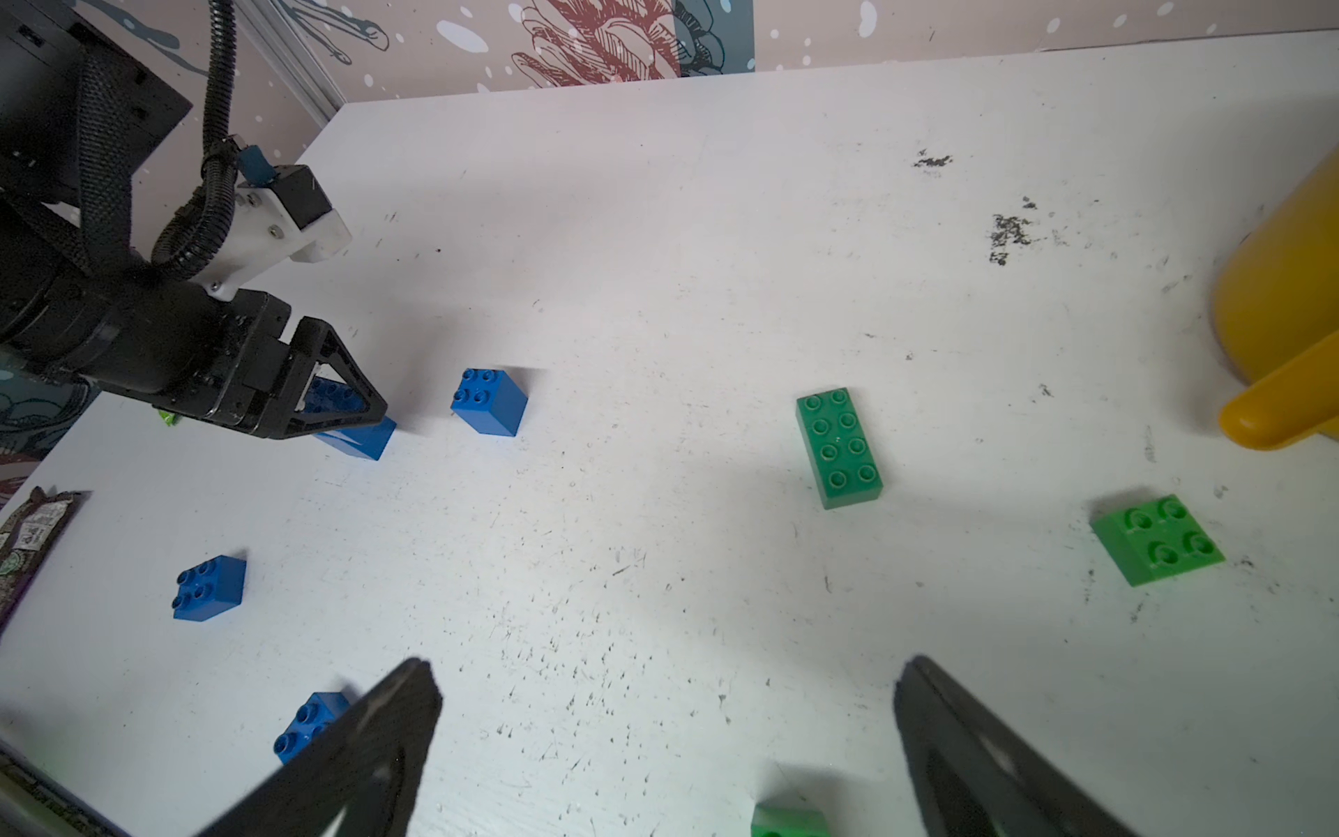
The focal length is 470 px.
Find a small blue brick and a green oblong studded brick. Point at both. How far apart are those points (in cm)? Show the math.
Small blue brick: at (490, 402), depth ≈ 32.5 cm
Green oblong studded brick: at (848, 480), depth ≈ 26.8 cm
Gap across the image ≈ 22.9 cm
Depth gap = 32.5 - 26.8 = 5.7 cm
Straight-line distance = √(gap across the image² + depth gap²) = √(22.9² + 5.7²) = 23.6 cm
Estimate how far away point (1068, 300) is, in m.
0.31
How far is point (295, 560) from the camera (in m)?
0.34
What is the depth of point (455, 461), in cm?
35.4
